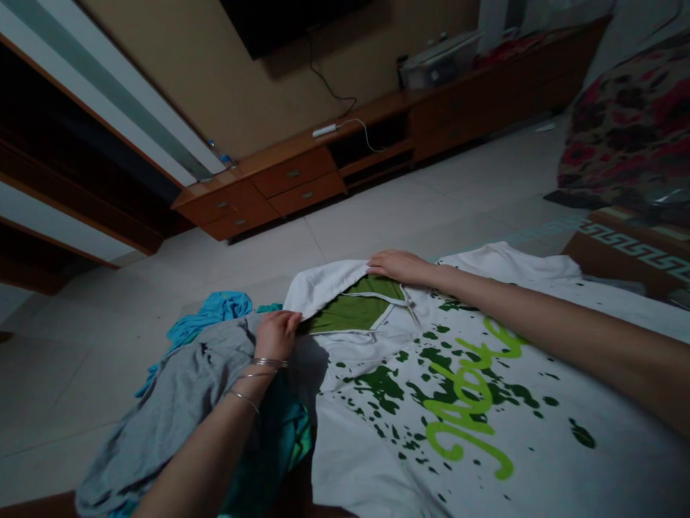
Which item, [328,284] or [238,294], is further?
[238,294]

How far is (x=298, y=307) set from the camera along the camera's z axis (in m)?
0.457

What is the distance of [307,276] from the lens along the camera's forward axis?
488mm

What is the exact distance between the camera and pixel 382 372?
1.073ft

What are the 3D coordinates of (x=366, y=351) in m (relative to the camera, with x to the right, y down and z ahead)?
(0.033, 0.191, 0.345)

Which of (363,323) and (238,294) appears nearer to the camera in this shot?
(363,323)

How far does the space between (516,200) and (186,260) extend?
7.672ft

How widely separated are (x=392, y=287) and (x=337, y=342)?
0.167 metres

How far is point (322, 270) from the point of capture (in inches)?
19.73

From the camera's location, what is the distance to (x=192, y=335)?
45.6cm

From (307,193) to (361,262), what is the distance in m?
1.125

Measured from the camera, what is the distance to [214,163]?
142.9 cm

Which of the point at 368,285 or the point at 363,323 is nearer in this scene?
the point at 363,323

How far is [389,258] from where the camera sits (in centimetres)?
40.2

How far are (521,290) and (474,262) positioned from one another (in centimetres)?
16.0

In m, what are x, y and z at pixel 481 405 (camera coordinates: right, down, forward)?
(0.163, 0.233, 0.272)

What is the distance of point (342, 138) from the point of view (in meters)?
1.320

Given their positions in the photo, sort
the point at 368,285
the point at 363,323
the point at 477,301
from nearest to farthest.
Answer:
the point at 477,301
the point at 363,323
the point at 368,285

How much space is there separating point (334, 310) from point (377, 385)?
6.81 inches

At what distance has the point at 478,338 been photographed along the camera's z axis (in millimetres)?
328

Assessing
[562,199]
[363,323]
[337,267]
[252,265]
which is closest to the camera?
[363,323]

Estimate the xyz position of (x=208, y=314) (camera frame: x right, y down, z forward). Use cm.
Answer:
(-33.9, 18.2, 52.2)

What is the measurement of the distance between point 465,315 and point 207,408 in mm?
406
